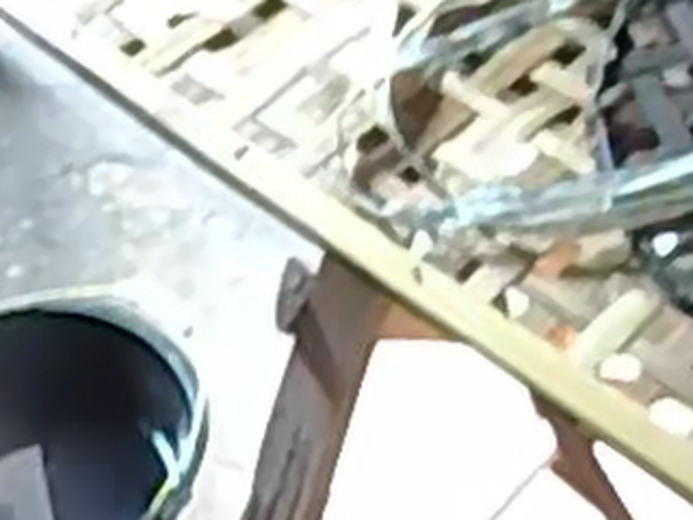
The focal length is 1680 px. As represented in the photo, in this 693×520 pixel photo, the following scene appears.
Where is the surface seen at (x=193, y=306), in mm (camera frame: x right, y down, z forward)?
(-182, 55, 2012)

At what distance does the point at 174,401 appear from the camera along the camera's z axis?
1680 millimetres

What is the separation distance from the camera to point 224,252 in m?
2.002

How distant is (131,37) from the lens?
3.159ft

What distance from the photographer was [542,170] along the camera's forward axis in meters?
0.860

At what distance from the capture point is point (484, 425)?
1622mm

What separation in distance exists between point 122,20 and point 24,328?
0.864 m

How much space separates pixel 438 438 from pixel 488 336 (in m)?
0.831

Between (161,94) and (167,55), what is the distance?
0.033 meters

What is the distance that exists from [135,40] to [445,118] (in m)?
0.189

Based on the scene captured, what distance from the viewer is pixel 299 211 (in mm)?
870

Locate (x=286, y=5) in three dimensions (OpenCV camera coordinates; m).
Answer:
(-0.035, -0.150, 0.981)

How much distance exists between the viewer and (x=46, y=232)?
7.064 feet

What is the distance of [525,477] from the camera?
1.603 metres

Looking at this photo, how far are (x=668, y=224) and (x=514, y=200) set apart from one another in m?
0.078

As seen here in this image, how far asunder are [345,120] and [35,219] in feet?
4.335

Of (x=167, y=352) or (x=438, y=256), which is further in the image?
(x=167, y=352)

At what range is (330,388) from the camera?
3.902 feet

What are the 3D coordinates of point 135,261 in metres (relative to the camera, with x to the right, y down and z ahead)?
(-0.269, 0.001, 2.147)
